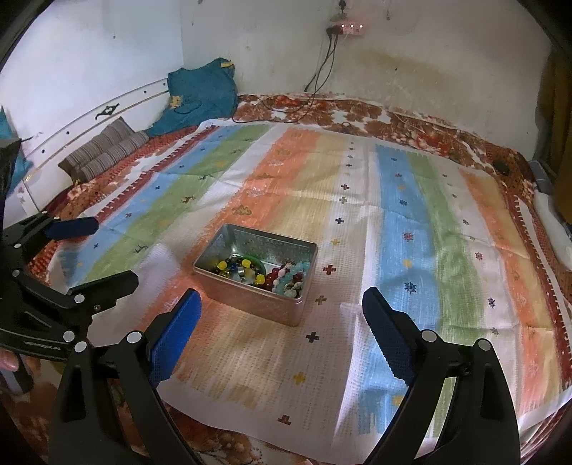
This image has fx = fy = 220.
Input: How far is the point at 431,314 from me, looking through this camera? (in cm) Answer in a sentence.
Output: In camera coordinates, the point at 431,314 has a depth of 25.5 cm.
Input: How far would I have to move to get from the point at 228,181 to the point at 455,244 in a straight line? (in cm) Answer in a sentence.
Output: The straight-line distance between the point at 228,181 and the point at 455,244 is 51.4 cm.
Input: What's the z-distance of the point at 455,244 from the camera? (in cm) Answer in a sentence.
Output: The point at 455,244 has a depth from the camera of 34.6 cm.
Input: Measure how far the point at 431,314 and the point at 297,211 are from each other. (in cm) Answer in a sentence.
Output: A string stretched from the point at 431,314 to the point at 297,211 would measure 29.7 cm.
Input: How much distance separates the camera from the point at 208,220? (in cm) Answer in a sentence.
Output: The camera is separated from the point at 208,220 by 39.4 cm.
Input: Camera-to-point at 228,181 range? (in cm) Answer in a sentence.
Output: From the viewpoint of this photo, the point at 228,181 is 48.7 cm away.
